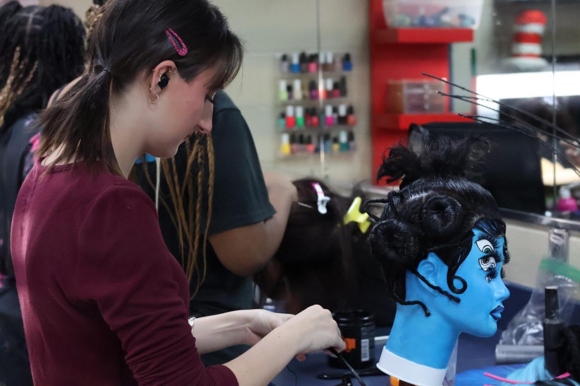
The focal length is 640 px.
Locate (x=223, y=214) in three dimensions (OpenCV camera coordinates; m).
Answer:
(-0.14, 0.05, 1.34)

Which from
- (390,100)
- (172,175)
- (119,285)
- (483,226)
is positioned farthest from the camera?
(390,100)

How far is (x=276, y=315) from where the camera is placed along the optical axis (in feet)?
3.83

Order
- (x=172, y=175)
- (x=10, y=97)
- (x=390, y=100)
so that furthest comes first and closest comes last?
(x=390, y=100) > (x=10, y=97) > (x=172, y=175)

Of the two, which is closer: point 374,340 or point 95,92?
point 95,92

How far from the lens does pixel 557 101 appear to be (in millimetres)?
2424

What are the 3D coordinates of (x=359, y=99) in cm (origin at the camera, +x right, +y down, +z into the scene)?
(43, -58, 398)

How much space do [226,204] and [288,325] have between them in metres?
0.41

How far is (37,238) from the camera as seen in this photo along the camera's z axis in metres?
0.86

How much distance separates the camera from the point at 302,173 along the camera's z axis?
3.84 meters

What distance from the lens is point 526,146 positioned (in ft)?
6.14

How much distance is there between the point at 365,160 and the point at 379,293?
2.41 metres

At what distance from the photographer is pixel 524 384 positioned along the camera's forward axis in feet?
4.03

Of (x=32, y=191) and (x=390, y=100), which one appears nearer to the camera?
(x=32, y=191)

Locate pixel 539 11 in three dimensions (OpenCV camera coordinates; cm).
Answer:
(104, -76, 268)

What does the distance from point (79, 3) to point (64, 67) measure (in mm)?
1765

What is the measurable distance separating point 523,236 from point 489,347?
15.2 inches

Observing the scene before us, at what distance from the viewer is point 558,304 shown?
138cm

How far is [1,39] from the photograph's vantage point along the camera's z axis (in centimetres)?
169

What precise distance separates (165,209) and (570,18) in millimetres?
1845

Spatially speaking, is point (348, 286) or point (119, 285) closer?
point (119, 285)

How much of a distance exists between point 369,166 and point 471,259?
2987mm

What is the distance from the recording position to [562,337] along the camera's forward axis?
4.11 ft
